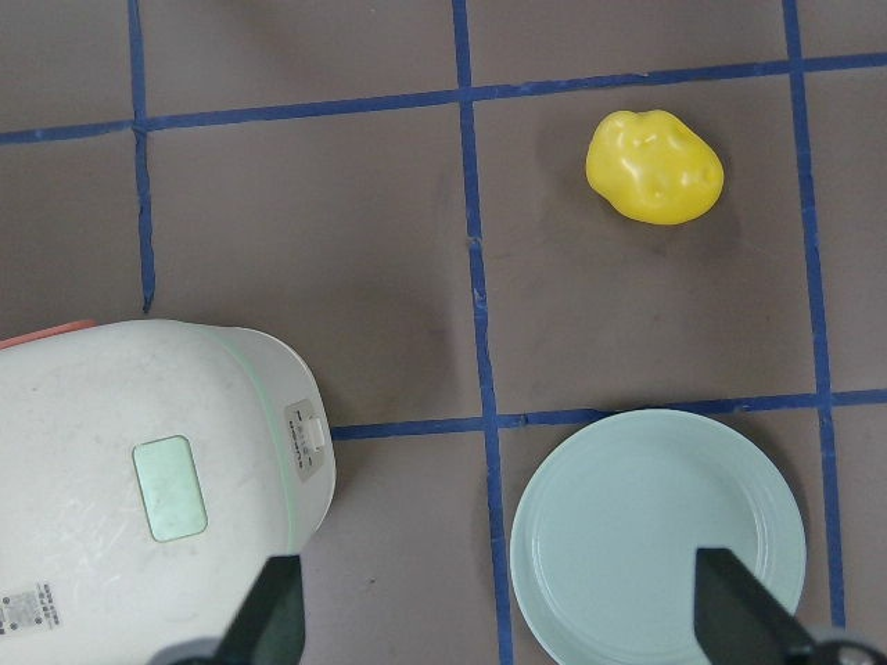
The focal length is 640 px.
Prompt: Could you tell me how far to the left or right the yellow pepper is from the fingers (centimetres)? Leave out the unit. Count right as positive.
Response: 12.1

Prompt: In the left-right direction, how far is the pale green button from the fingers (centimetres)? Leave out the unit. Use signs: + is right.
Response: -13.9

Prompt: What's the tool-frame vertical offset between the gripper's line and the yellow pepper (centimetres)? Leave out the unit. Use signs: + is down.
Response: -14.2

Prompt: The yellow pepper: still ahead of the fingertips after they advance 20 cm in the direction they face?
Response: Yes

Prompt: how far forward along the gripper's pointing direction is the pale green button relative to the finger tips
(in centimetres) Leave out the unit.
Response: 12.7

